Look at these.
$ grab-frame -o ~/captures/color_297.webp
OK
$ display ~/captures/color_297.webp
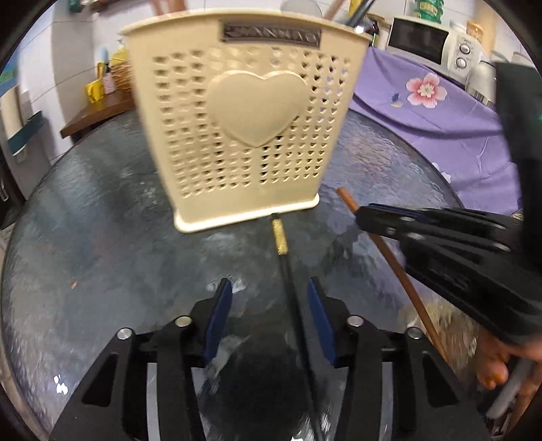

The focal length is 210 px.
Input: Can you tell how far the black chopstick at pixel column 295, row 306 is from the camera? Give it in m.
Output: 0.133 meters.
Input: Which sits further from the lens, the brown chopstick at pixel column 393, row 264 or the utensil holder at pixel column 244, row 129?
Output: The brown chopstick.
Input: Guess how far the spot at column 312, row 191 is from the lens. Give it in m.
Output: 0.177 meters.
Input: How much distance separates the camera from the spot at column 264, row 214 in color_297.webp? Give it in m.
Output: 0.175 meters.
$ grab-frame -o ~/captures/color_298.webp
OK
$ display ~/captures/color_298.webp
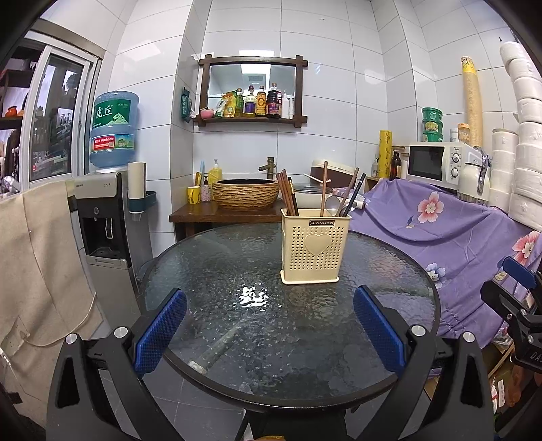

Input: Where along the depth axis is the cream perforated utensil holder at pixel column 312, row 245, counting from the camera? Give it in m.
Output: 0.418 meters.
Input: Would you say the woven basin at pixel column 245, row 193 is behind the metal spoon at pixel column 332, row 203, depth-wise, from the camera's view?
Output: Yep.
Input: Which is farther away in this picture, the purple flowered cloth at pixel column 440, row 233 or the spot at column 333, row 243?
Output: The purple flowered cloth at pixel column 440, row 233.
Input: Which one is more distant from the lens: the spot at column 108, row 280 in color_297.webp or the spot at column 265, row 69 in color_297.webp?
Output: The spot at column 108, row 280 in color_297.webp.
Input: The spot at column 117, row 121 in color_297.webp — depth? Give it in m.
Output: 0.336 meters.
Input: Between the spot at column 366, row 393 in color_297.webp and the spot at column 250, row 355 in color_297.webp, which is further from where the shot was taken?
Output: The spot at column 250, row 355 in color_297.webp.
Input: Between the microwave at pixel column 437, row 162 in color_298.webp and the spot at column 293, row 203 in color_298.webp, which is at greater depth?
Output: The microwave at pixel column 437, row 162 in color_298.webp.
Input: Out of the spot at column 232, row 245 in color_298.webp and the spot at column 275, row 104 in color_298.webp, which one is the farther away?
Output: The spot at column 275, row 104 in color_298.webp.
